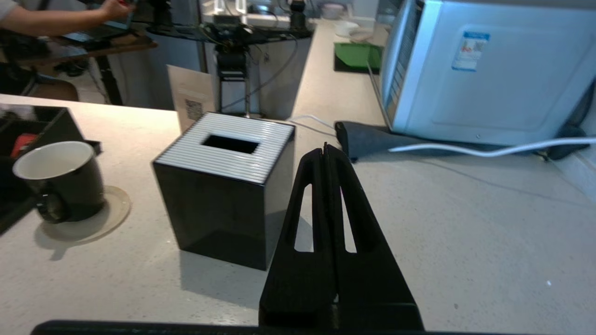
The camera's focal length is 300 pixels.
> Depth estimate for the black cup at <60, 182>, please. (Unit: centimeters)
Approx. 38.5 centimeters
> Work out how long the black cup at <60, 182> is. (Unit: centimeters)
Approx. 11.7 centimeters
